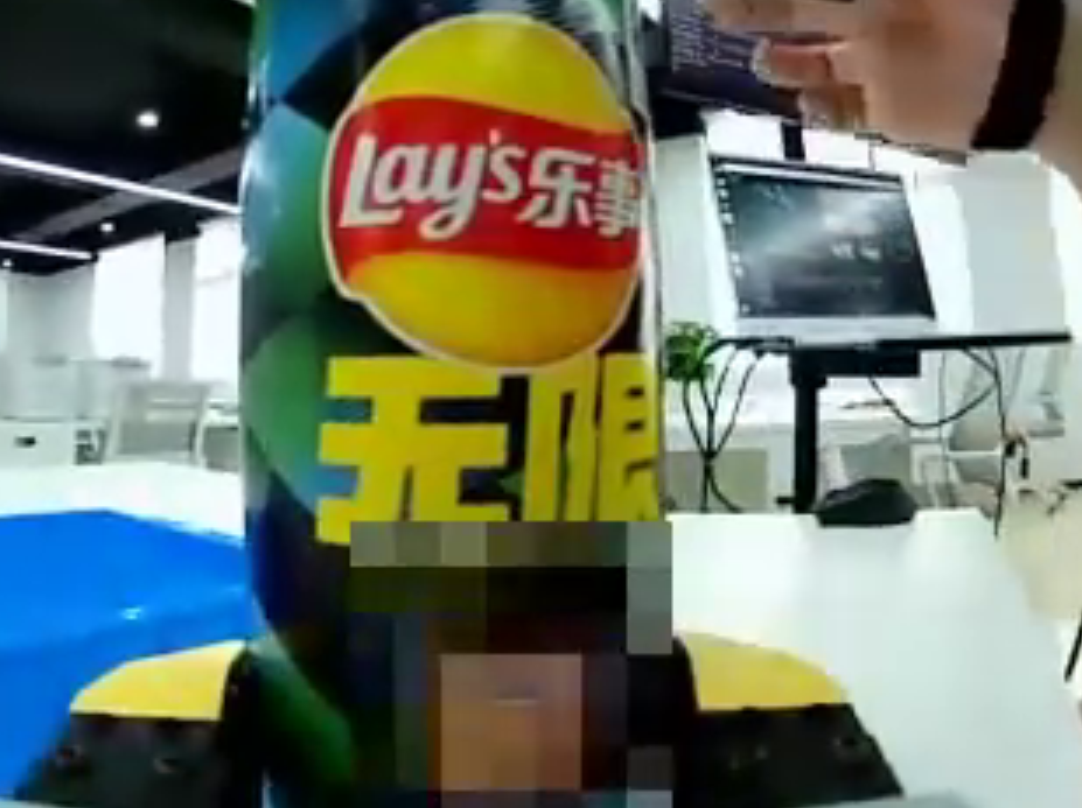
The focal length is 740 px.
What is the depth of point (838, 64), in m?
0.242
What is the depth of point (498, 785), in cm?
7.8
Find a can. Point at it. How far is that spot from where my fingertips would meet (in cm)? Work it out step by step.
Where the fingertips would meet: at (445, 580), depth ≈ 12.4 cm
Can: at (446, 197), depth ≈ 9.1 cm
Forward = object depth - fingertip depth = 9.1 - 12.4 = -3.3 cm
Right of the fingertips ≈ 0.1 cm
Down from the fingertips ≈ -6.3 cm
Distance = √(forward² + right² + down²) = √((-3.3)² + 0.1² + (-6.3)²) = 7.1 cm
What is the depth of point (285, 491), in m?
0.089
